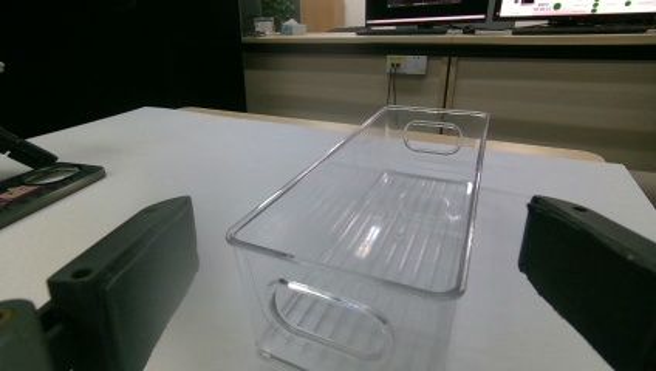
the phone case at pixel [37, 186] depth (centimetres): 34.3
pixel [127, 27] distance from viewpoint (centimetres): 135.8
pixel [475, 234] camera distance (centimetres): 26.9
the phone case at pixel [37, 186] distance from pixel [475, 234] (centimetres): 42.5
